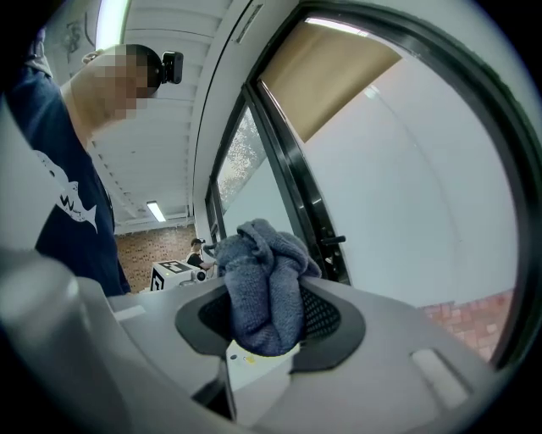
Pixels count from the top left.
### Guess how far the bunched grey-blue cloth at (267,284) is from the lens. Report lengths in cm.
8.1 cm

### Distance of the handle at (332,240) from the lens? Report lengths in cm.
45.6 cm

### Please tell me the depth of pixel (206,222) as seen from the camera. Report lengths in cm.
279.9 cm

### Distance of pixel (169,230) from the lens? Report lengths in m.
3.327 m

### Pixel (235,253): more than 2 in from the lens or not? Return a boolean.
true

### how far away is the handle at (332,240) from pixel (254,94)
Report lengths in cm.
119.5 cm

